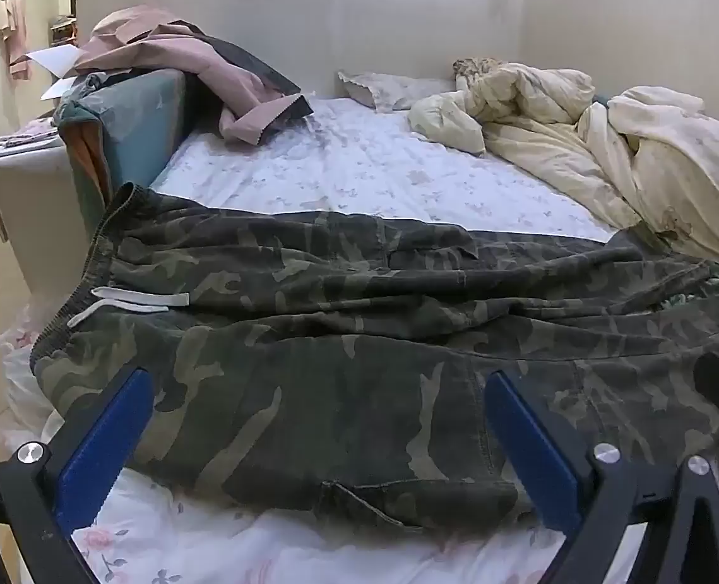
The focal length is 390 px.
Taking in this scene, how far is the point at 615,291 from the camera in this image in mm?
505

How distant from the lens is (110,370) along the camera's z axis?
0.998 ft

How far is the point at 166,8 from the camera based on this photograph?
114.2cm

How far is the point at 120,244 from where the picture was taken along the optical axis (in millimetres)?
461

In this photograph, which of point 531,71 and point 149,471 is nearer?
point 149,471

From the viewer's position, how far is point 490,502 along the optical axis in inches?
9.97

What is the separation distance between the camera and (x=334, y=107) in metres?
1.340

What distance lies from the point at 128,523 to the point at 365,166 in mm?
797

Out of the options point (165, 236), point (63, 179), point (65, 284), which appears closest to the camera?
point (165, 236)

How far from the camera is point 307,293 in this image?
424 millimetres

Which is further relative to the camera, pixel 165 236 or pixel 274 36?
pixel 274 36

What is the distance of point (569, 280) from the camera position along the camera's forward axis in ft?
1.640

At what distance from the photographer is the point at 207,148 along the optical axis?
0.840 m

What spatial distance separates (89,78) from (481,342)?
98.5 cm

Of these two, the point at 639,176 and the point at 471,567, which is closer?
the point at 471,567

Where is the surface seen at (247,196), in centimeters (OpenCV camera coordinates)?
(-19.4, -16.6, 64.8)

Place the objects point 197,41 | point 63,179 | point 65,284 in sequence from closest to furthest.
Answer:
1. point 63,179
2. point 65,284
3. point 197,41

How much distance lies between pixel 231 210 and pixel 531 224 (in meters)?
0.532

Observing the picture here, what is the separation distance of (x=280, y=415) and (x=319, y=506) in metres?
0.083

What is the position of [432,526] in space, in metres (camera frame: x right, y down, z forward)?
(0.059, 0.177, 0.253)

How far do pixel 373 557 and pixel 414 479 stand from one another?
6.8 cm

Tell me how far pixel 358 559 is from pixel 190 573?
0.118m

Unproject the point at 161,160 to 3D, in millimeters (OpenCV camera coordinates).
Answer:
(-394, -262, 677)
